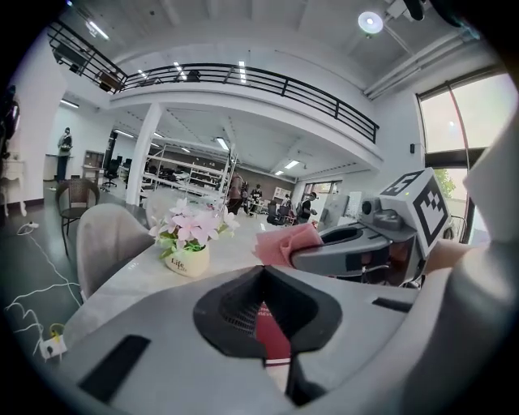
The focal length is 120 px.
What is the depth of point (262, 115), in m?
1.969
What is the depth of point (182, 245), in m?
0.258
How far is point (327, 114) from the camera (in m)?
2.163
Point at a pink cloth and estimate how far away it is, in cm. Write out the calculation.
Pixel: (274, 248)
Edges: (254, 254), (321, 240)
Size in pixels = √((321 − 254)² + (254 − 240)²) = 68 px
Actual size ≈ 8.4 cm
Distance = focal length × actual size ÷ size in pixels = 120 × 8.4 ÷ 68 = 14.8 cm
